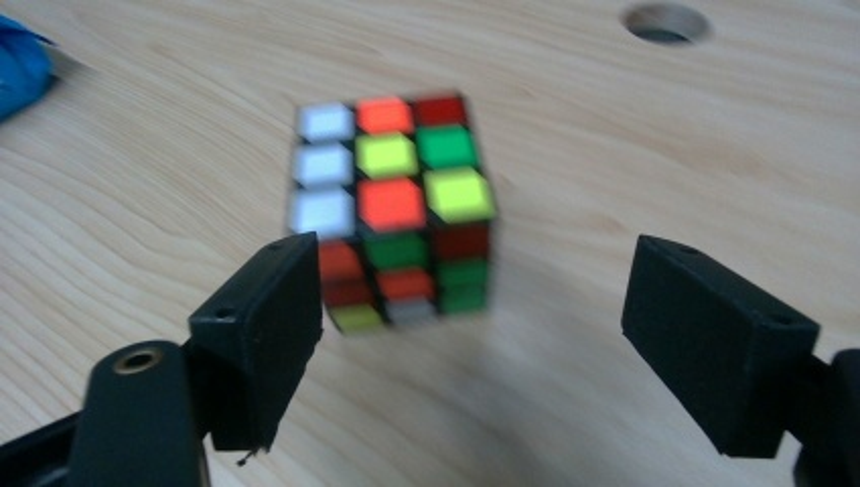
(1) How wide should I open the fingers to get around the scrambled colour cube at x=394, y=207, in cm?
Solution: 5.5 cm
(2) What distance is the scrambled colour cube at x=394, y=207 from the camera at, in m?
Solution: 0.117 m
